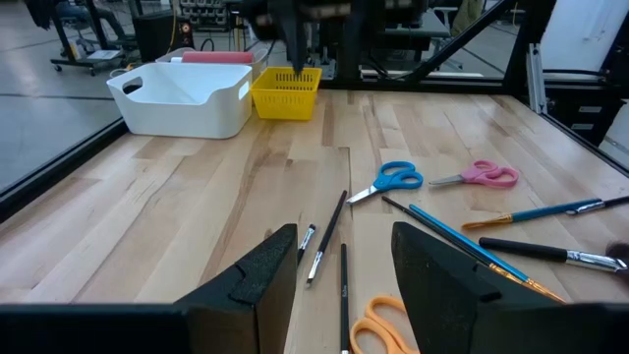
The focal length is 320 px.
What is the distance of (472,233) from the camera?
0.325 metres

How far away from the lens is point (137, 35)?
3.772 meters

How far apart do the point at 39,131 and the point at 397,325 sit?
3.262m

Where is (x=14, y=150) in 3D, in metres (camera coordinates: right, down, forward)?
(-2.166, -0.211, 2.253)

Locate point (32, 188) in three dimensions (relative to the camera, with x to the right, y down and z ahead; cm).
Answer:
(-33.7, 0.9, 37.3)

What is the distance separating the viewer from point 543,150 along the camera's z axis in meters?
0.483

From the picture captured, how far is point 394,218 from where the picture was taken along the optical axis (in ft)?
1.126

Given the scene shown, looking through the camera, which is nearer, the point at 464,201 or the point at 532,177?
the point at 464,201

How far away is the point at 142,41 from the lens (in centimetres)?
382.5

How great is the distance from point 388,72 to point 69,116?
3.112m

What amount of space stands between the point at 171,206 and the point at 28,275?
0.132 m

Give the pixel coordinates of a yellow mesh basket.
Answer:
(286, 90)

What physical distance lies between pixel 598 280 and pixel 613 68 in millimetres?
656

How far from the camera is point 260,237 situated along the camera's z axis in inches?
12.47

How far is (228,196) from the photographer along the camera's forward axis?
1.230ft

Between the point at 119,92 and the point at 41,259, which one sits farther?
the point at 119,92

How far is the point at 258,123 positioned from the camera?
1.815 ft

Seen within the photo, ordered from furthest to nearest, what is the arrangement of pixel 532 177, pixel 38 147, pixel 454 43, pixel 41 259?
pixel 38 147 > pixel 454 43 > pixel 532 177 > pixel 41 259
